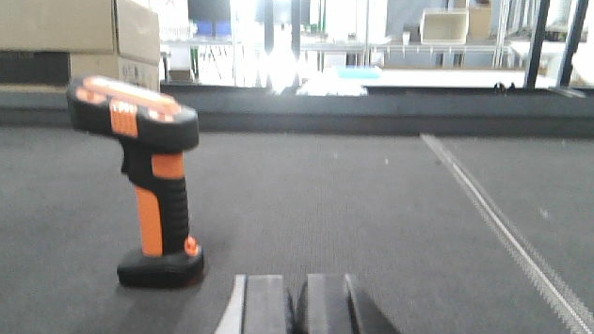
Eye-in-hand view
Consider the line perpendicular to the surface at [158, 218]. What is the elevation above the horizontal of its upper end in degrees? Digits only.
1
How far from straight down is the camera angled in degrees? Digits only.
73
